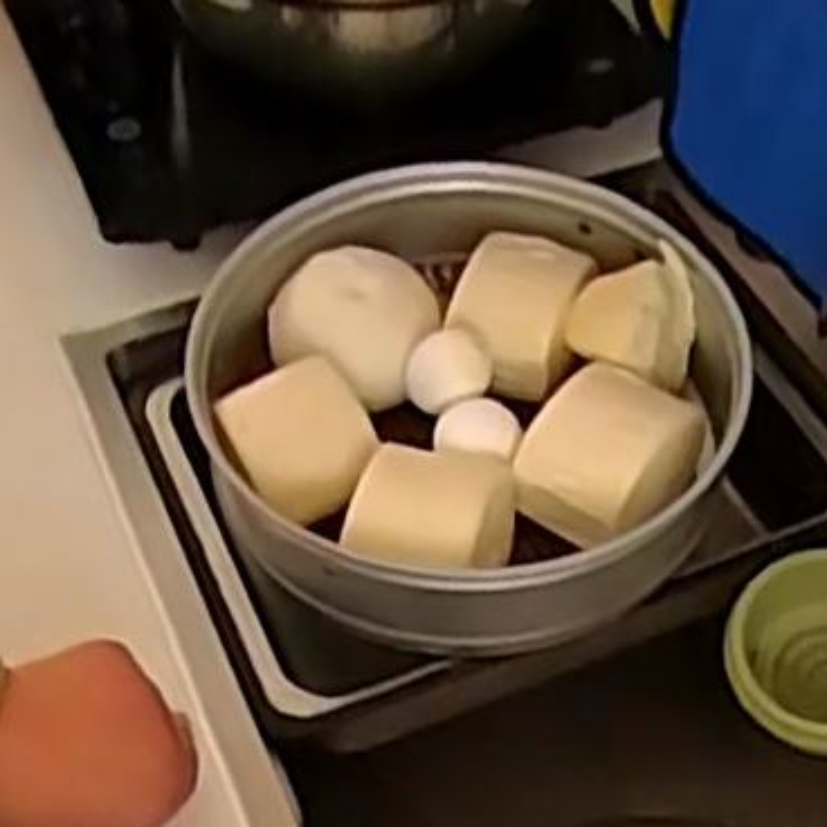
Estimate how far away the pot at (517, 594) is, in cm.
78.7
